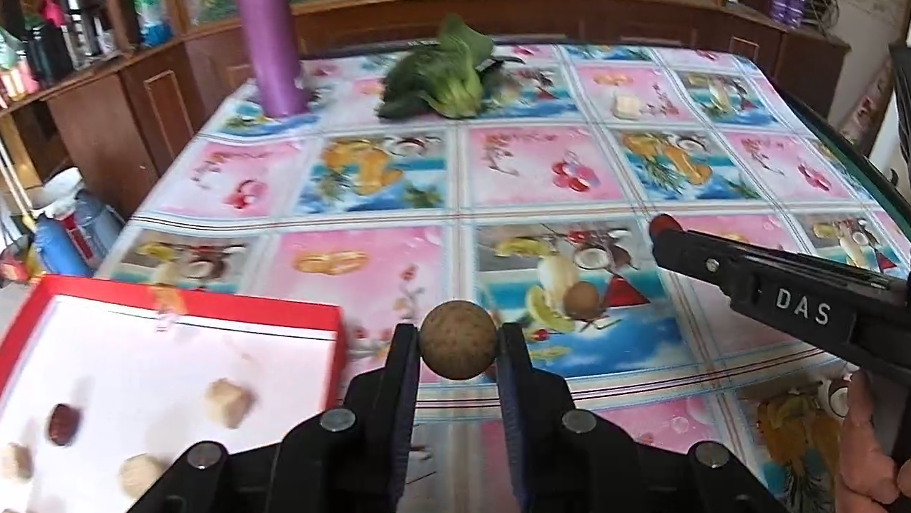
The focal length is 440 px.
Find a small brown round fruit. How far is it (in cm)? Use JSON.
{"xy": [457, 332], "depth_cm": 11.3}
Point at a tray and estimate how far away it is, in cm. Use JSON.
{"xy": [87, 345], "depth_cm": 21.9}
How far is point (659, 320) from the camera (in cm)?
24.6
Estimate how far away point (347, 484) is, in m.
0.07
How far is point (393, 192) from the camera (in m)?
0.35
